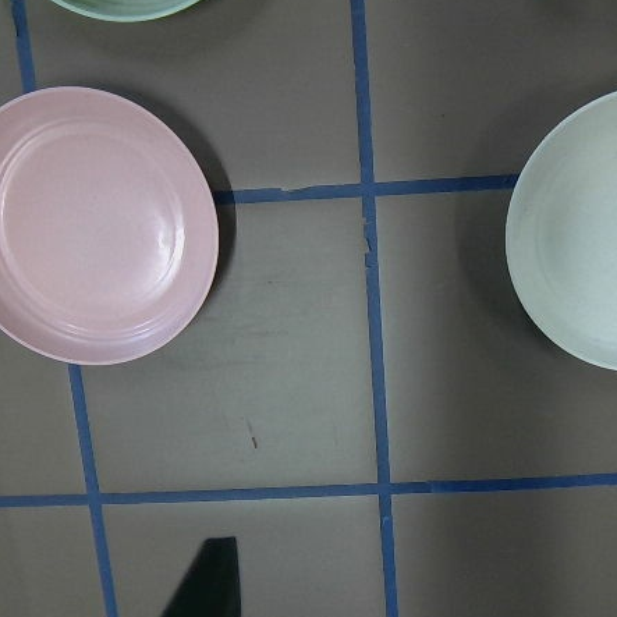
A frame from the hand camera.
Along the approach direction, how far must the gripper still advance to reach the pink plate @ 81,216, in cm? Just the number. 33
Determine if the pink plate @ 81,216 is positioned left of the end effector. Yes.
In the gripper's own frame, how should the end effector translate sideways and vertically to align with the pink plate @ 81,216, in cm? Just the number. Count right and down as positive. [-24, -10]
